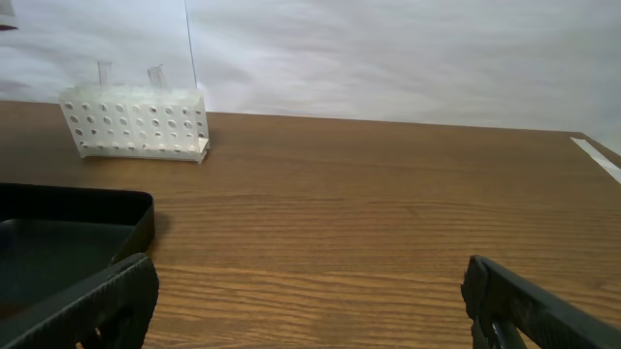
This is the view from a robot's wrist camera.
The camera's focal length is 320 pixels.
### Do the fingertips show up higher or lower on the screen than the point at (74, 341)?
Higher.

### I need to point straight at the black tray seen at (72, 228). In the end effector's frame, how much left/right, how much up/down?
10.1 inches left / 5.3 inches down.

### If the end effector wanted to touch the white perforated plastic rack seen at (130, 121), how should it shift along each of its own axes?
9.9 inches left / 2.5 inches down / 13.4 inches forward.

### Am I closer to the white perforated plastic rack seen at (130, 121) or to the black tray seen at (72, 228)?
The black tray.

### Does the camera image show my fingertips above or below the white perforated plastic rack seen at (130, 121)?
Below.

